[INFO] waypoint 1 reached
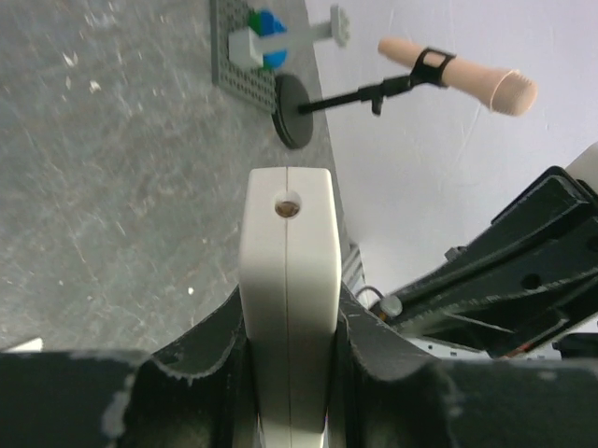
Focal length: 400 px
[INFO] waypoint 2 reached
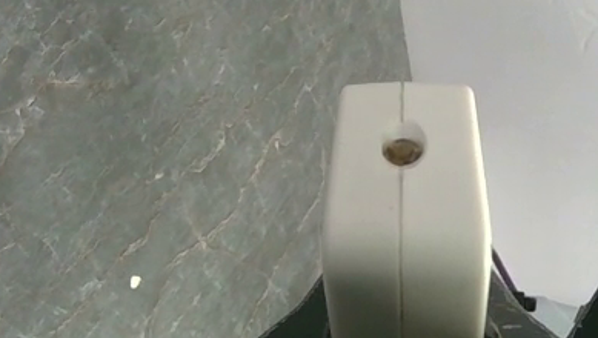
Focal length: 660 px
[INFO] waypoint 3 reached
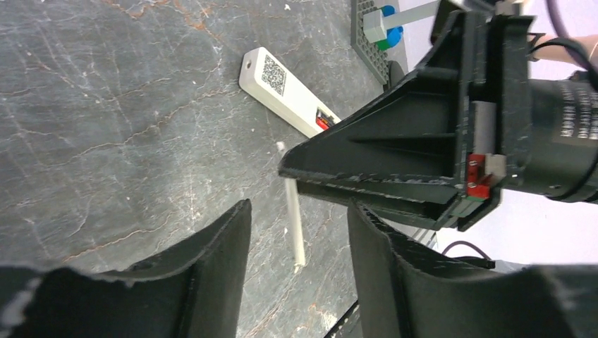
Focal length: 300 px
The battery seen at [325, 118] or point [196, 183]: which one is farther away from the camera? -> the battery seen at [325, 118]
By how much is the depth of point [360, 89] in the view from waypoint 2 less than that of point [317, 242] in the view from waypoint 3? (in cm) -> 23.3 cm
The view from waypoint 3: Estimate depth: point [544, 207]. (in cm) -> about 65.2 cm
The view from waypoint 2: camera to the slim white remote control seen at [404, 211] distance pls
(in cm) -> about 7.8 cm
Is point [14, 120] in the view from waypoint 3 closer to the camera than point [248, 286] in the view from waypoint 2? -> yes
